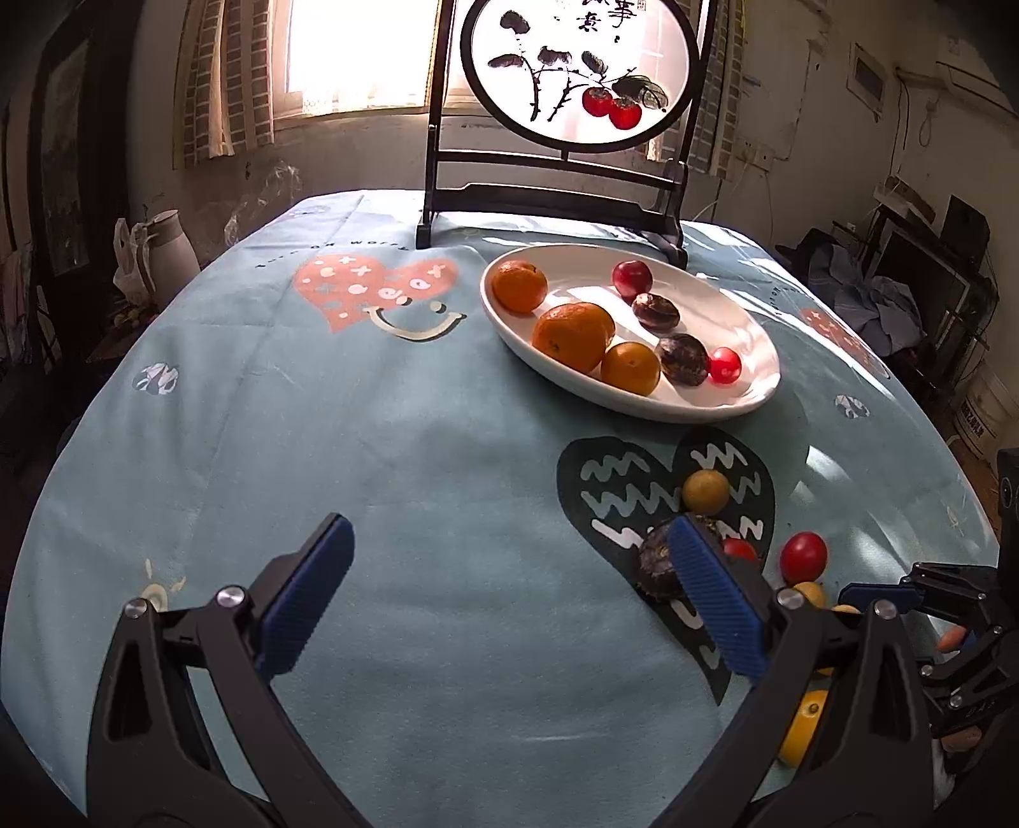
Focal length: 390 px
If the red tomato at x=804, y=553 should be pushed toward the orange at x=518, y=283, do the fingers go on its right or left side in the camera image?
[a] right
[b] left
a
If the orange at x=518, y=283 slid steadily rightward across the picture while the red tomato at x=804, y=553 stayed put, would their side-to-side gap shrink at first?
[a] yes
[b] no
a
